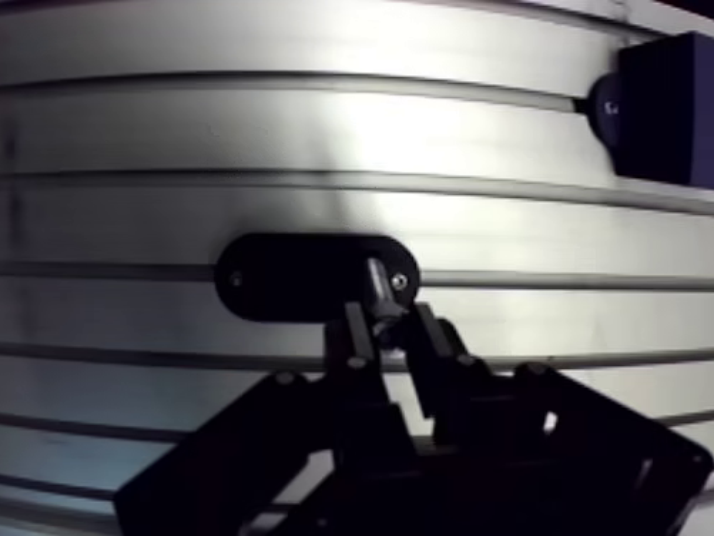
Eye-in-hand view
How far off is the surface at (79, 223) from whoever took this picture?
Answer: It's roughly 26.4cm from the lens.
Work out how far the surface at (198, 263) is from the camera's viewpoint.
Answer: 27.5cm, roughly.
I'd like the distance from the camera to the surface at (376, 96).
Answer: Looks like 26.6cm.
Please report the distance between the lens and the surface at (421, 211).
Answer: About 28.3cm.
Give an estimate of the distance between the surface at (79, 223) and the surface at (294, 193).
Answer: About 11.7cm, straight-line.
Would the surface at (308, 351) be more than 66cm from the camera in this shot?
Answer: no
